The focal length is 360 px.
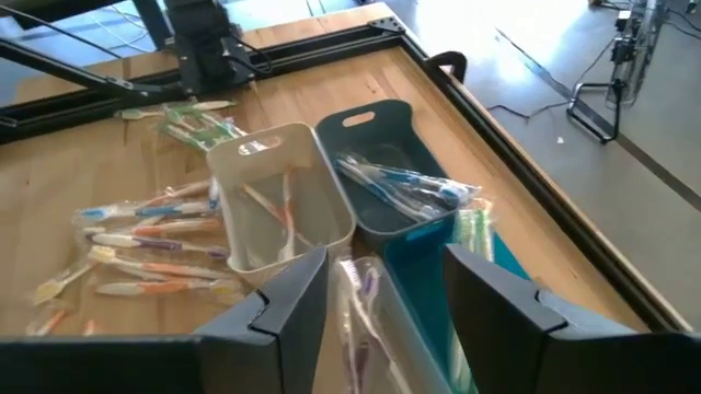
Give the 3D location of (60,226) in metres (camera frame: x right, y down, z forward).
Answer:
(-0.401, 0.040, 0.472)

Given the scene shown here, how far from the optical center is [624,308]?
0.40m

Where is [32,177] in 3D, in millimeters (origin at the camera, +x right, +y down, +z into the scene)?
(-488, -28, 523)

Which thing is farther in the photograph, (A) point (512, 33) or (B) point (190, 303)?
(A) point (512, 33)

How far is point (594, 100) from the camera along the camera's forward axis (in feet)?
6.10

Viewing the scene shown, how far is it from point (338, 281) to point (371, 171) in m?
0.18

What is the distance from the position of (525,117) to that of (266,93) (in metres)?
1.58

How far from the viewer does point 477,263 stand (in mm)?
89

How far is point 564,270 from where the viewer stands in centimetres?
42.6

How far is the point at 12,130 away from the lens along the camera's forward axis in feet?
1.84

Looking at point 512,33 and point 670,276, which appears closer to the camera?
point 670,276

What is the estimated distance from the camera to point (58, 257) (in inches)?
17.42

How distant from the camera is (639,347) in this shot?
0.04m

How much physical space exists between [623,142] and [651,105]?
0.38 metres

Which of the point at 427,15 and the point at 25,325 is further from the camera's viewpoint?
the point at 427,15

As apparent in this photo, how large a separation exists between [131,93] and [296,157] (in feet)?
1.06

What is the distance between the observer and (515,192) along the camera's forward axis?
497 millimetres

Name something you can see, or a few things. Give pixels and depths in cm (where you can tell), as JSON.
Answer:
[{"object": "whitish bin", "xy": [274, 203], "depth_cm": 49.1}, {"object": "clear bin", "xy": [367, 317]}, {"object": "dark grey bin", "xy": [375, 134], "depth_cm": 52.8}]
